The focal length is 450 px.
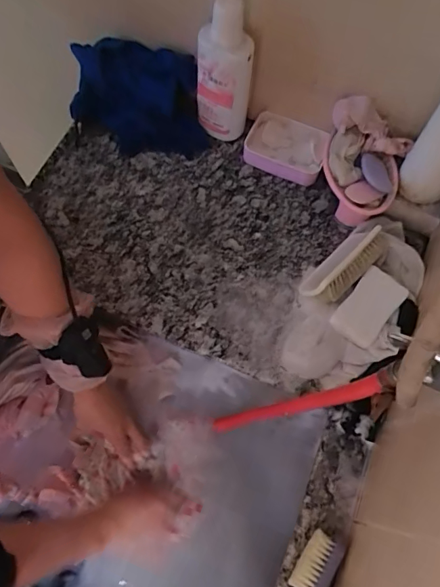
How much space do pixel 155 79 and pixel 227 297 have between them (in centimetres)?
35.9

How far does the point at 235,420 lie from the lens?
0.670 m

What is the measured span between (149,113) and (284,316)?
389mm

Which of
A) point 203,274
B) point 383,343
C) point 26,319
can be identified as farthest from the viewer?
point 203,274

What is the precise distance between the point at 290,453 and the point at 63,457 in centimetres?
34.0

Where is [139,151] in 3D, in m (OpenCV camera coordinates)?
(-0.133, -0.234, 0.739)

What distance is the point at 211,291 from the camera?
0.642 metres

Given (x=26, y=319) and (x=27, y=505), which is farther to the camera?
(x=27, y=505)

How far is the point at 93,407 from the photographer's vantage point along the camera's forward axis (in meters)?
0.625

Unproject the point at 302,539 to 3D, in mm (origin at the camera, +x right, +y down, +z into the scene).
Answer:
(97, 289, 528)

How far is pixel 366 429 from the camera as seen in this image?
0.552 metres

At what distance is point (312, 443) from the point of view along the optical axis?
2.244 ft

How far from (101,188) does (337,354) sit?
1.428 ft

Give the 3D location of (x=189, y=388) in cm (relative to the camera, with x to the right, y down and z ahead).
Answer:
(-4.8, 14.7, 70.0)

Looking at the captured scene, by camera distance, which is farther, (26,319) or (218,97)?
(218,97)

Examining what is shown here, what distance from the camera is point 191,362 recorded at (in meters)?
0.716

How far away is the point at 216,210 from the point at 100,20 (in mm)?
343

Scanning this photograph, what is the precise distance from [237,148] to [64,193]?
286 mm

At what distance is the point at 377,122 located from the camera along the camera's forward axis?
64.7 cm

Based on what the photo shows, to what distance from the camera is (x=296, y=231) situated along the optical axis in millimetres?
688

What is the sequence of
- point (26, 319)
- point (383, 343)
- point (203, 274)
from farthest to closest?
point (203, 274), point (383, 343), point (26, 319)

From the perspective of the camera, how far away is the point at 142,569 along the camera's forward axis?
2.045ft

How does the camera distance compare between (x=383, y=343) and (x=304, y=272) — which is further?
(x=304, y=272)
